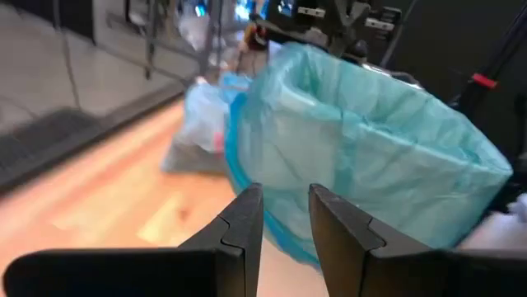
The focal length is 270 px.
* **the bin seen at (286, 215) depth estimate (m):** 0.203
* **Up/down (gripper camera) from the tool axis to the bin seen at (286, 215):** down
